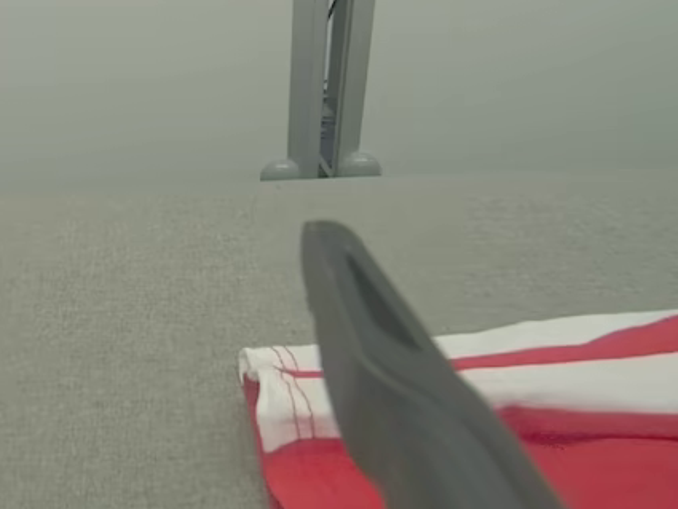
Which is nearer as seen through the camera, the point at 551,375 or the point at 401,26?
the point at 551,375

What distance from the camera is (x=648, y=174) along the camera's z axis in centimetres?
50.6

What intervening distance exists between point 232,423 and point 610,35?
24.03 inches

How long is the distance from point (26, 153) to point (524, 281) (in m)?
0.51

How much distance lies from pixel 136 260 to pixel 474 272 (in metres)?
0.16

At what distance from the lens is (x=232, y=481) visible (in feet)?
0.86

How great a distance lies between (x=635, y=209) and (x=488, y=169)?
360mm

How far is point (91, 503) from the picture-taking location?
247 mm

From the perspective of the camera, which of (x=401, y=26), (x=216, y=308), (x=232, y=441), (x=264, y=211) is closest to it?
(x=232, y=441)

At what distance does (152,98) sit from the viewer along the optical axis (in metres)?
0.70

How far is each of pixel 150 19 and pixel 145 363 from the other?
444 millimetres

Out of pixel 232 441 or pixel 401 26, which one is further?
pixel 401 26

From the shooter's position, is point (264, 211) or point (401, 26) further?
point (401, 26)

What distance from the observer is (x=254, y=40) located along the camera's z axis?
691 mm

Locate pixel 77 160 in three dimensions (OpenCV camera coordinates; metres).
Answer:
(-0.251, -0.091, 0.719)

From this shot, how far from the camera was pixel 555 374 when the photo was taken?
0.29m

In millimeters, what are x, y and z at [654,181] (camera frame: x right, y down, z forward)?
(177, -44, 495)

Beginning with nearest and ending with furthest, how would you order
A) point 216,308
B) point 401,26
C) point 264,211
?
point 216,308, point 264,211, point 401,26

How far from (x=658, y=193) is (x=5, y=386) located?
0.36 metres

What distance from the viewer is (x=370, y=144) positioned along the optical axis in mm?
784

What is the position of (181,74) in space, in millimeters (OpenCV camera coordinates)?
(-143, -166, 693)

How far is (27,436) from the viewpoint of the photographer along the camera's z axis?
267mm

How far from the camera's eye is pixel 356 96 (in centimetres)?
74.9
